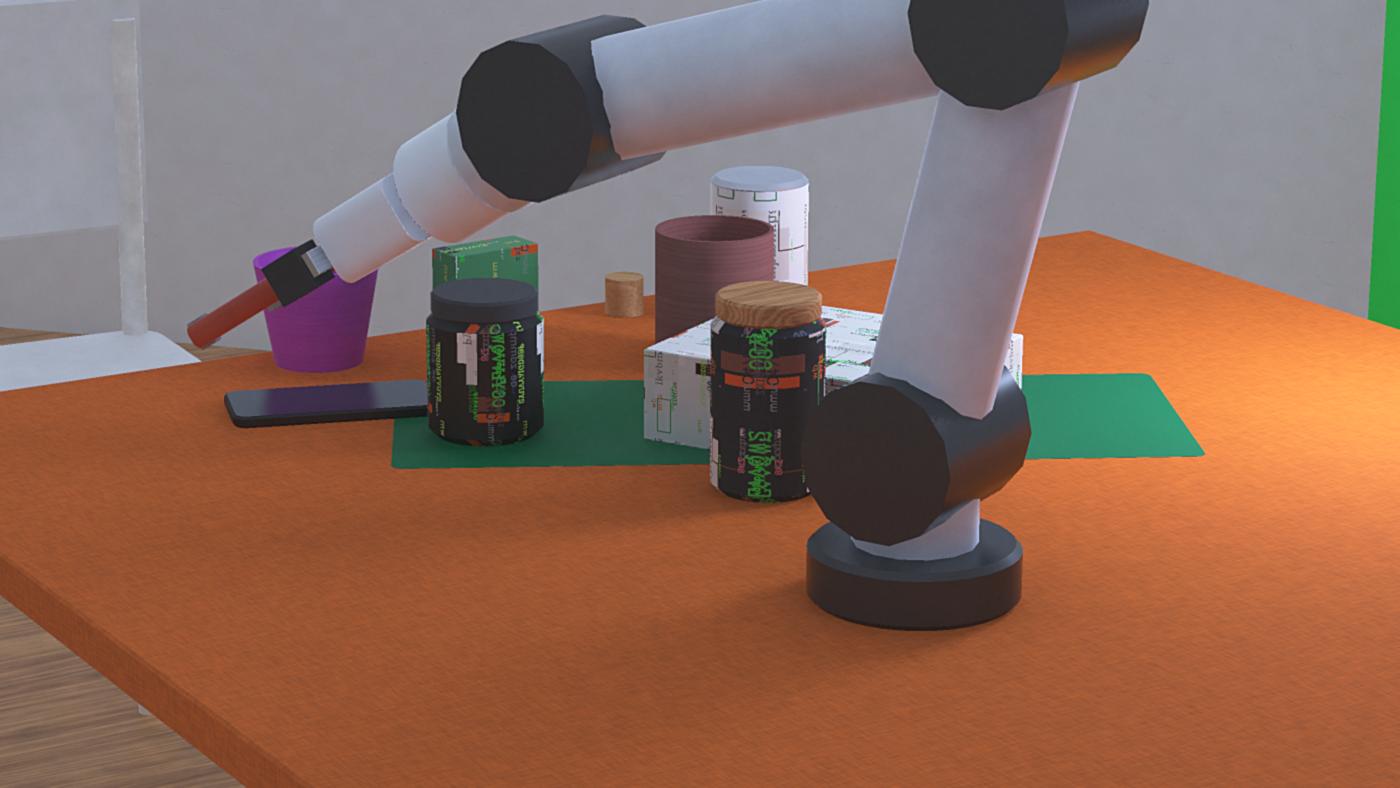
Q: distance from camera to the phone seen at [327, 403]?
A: I'd say 2.40 meters.
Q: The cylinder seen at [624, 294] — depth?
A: 2.66 meters from the camera.
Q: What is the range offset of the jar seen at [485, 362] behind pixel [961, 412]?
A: Around 0.34 meters, I think.
